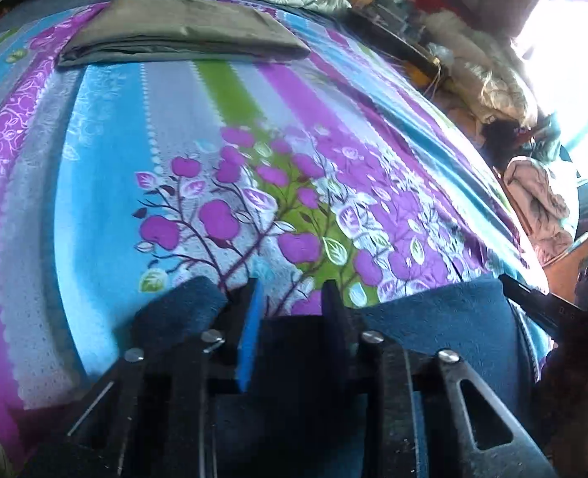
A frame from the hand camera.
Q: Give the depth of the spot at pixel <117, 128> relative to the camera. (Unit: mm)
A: Depth: 131 millimetres.
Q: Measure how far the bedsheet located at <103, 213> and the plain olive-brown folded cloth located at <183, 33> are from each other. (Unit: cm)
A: About 22.0 centimetres, straight-line.
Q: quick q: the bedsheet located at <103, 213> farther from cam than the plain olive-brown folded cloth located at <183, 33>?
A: no
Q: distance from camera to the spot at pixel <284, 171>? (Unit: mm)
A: 175 millimetres from the camera.
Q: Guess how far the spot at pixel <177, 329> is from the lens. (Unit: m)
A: 0.090 metres from the camera.
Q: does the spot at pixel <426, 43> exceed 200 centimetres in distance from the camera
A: no
